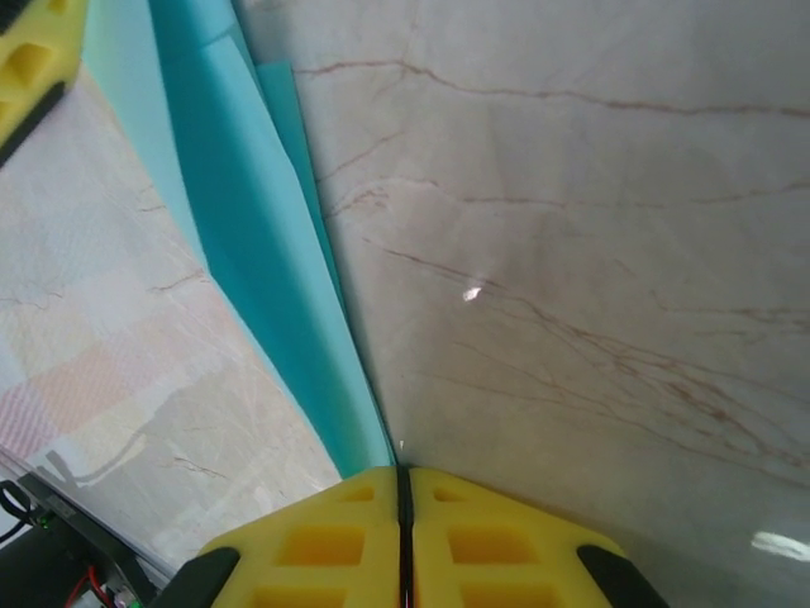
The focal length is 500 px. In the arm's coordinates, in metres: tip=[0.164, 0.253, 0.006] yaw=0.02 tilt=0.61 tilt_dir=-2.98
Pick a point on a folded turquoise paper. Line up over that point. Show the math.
Folded turquoise paper: at (253, 229)
Going straight down, the gripper lands at: (412, 487)
Gap right in the image ≈ -0.027 m
Gap up in the image ≈ 0.048 m
Image right, in the arm's axes = (cos(yaw), sin(yaw)) = (cos(0.02), sin(0.02)) = (1.000, 0.020)
Image up, in the arm's axes = (-sin(yaw), cos(yaw)) = (-0.020, 1.000)
Move = gap right * image right + gap up * image up = -0.027 * (1.000, 0.020) + 0.048 * (-0.020, 1.000) = (-0.028, 0.047) m
Goal = tip + move = (0.164, 0.253) + (-0.028, 0.047) = (0.136, 0.300) m
Length of the move = sqrt((-0.028)^2 + 0.047^2) = 0.055 m
Lined up before the move (within 0.02 m)? 0.055 >= 0.02, so no
